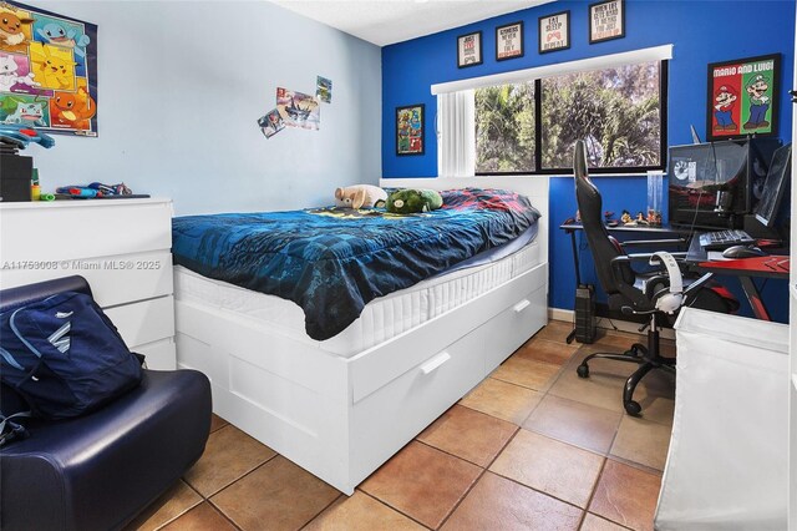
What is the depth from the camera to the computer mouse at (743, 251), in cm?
167.7
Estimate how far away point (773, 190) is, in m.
2.006
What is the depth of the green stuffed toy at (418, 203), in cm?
303.3
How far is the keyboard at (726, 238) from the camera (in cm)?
200.4
